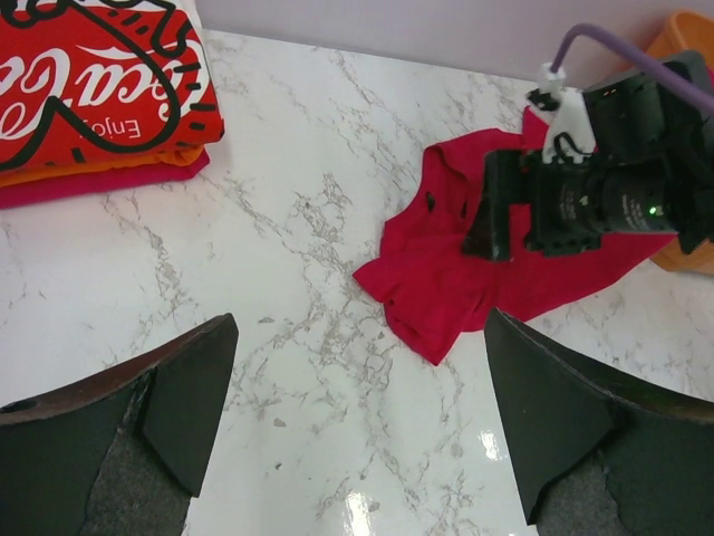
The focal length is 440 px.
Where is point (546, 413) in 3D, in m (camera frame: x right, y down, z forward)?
(0.042, 0.033, 0.101)

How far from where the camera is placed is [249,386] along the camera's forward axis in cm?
37.0

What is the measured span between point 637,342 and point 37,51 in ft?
2.208

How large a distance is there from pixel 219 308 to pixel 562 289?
390mm

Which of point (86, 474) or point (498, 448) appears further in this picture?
point (498, 448)

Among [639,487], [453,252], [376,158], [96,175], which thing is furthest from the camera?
[376,158]

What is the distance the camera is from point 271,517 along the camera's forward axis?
33.2 cm

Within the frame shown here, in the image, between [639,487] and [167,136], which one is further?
[167,136]

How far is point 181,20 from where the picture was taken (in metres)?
0.367

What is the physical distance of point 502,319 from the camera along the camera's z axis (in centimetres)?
13.6

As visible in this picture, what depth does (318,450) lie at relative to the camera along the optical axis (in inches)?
14.33

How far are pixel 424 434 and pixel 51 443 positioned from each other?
373 mm

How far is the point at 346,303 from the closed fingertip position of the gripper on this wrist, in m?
0.286

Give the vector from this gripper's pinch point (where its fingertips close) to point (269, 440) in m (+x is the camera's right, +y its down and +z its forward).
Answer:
(-0.075, 0.121, 0.207)

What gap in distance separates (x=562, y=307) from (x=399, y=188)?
0.794ft

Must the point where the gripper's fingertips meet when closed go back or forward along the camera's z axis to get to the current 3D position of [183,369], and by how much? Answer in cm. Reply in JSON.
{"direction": "back", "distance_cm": 4.3}

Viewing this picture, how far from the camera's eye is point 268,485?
0.341 m

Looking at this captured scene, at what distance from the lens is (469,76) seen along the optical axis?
0.681m

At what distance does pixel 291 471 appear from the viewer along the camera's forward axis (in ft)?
1.151

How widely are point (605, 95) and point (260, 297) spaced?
12.57 inches

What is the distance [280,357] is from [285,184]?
0.192 metres

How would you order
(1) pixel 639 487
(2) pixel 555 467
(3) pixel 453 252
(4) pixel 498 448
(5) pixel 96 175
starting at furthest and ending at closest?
1. (3) pixel 453 252
2. (4) pixel 498 448
3. (5) pixel 96 175
4. (2) pixel 555 467
5. (1) pixel 639 487

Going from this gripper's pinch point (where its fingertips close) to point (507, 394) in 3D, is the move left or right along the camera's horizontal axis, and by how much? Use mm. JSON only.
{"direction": "right", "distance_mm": 44}

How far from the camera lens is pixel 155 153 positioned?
1.200ft

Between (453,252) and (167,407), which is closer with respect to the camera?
(167,407)

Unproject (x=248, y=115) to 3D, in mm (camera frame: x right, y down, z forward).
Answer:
(-133, -178, 503)

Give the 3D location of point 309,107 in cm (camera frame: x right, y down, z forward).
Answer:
(-6.7, -20.0, 54.0)
